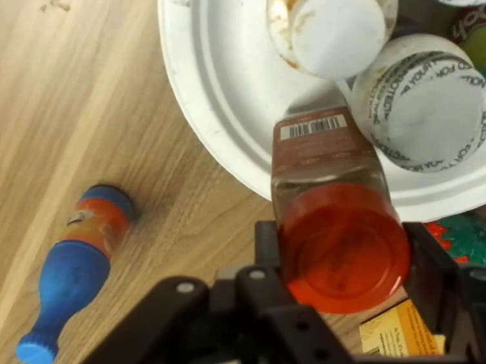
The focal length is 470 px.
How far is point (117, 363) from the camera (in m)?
0.091
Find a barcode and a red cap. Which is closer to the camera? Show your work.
Barcode: at (325, 124), depth ≈ 20.5 cm
Red cap: at (345, 245), depth ≈ 15.4 cm
Depths: 15.4 < 20.5
Closer to the camera: red cap
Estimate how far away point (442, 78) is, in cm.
14.4
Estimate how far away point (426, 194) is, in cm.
26.3
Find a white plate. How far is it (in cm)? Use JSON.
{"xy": [236, 87], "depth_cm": 23.9}
